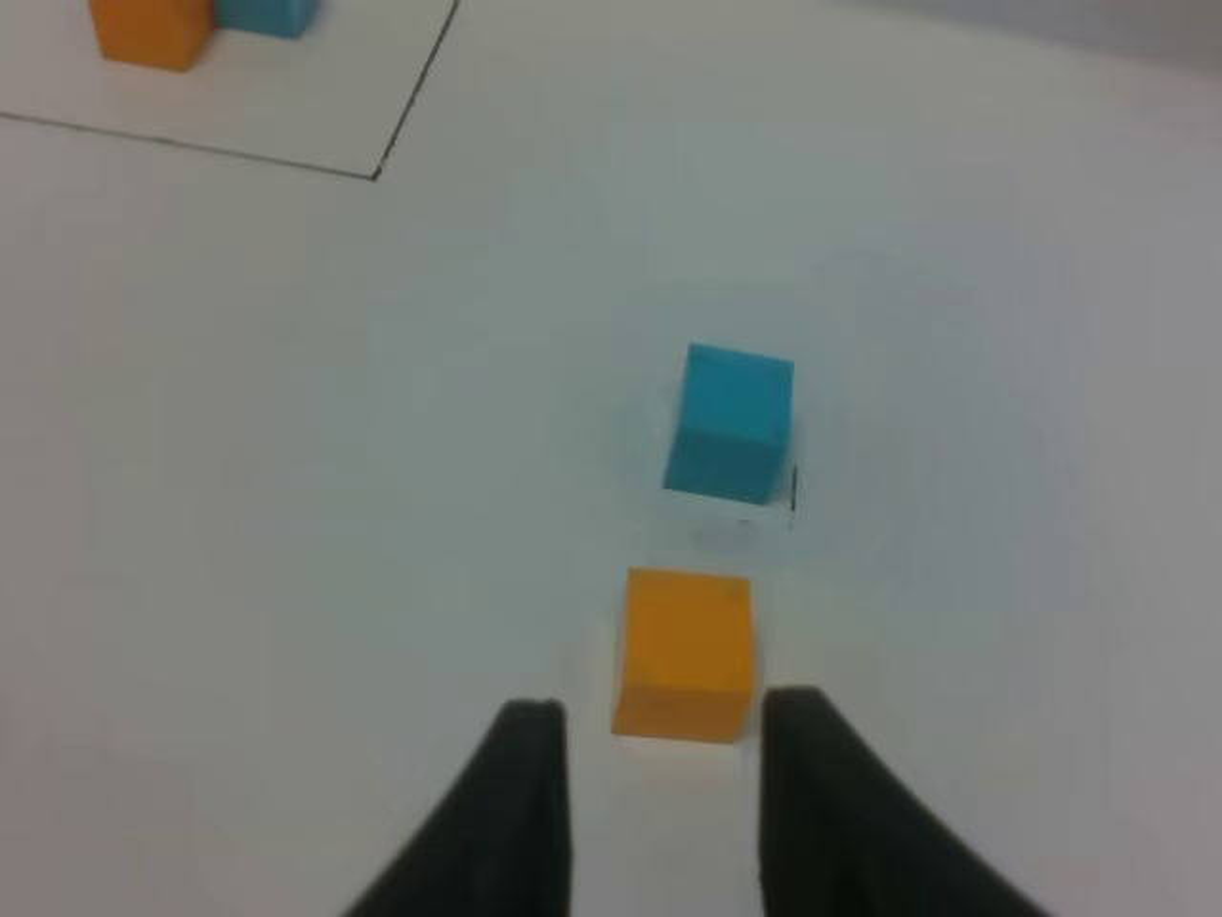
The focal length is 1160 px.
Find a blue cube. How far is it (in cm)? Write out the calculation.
Location: (730, 421)
Endpoints: (721, 497), (748, 354)
Size in the image = sqrt((748 - 721)^2 + (497 - 354)^2) = 146 px
Real size: about 5.4 cm
Depth = focal length * real size / size in the image = 1160 * 5.4 / 146 = 42.9 cm
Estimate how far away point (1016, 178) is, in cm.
59.2
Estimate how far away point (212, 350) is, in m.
0.46
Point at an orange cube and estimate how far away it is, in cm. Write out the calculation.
Location: (686, 654)
Endpoints: (680, 740), (697, 573)
Size in the image = sqrt((697 - 680)^2 + (740 - 573)^2) = 168 px
Real size: about 5.4 cm
Depth = focal length * real size / size in the image = 1160 * 5.4 / 168 = 37.3 cm
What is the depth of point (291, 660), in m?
0.38
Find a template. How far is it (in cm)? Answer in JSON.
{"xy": [153, 31], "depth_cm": 54.6}
